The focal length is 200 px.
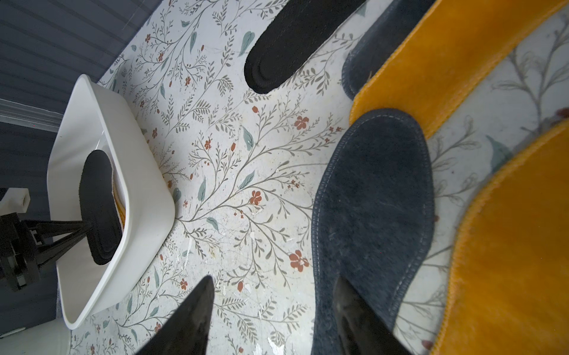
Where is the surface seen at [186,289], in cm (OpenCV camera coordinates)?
(-12.0, 14.5, 26.9)

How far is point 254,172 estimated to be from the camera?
228mm

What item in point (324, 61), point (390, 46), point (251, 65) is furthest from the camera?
point (251, 65)

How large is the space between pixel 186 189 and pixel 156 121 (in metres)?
0.15

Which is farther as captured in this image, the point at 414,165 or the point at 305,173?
the point at 305,173

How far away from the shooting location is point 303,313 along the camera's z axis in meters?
0.18

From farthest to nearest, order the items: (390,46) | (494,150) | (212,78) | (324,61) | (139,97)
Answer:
(139,97), (212,78), (324,61), (390,46), (494,150)

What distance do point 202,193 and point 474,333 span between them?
0.27 m

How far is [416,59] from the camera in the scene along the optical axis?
0.15m

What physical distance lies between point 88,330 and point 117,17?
617 millimetres

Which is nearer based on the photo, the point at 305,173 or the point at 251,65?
the point at 305,173

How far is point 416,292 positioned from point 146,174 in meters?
0.32

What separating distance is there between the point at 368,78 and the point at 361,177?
79 mm

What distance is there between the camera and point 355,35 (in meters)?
0.18

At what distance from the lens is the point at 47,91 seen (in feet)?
1.86

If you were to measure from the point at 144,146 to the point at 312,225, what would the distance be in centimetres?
29.8

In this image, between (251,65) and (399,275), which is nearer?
(399,275)

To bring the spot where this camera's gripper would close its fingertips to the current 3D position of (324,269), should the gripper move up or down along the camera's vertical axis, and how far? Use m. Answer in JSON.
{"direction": "down", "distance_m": 0.025}

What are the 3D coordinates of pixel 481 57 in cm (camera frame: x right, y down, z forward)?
(13.1, -6.9, 12.7)

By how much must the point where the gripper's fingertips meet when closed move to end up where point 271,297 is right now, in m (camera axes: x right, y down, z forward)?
(-0.005, 0.066, 0.107)

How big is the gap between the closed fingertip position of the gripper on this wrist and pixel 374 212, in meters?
0.10

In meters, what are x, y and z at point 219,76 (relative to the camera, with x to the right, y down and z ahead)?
(-0.077, -0.125, 0.273)

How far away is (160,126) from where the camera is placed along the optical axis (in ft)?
1.12

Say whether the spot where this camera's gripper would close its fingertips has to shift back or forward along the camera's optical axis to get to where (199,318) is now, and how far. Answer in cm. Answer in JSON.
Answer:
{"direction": "back", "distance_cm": 1.8}

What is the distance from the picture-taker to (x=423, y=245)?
13.7 cm

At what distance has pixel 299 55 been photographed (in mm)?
203

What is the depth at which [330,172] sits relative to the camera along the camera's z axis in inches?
6.79
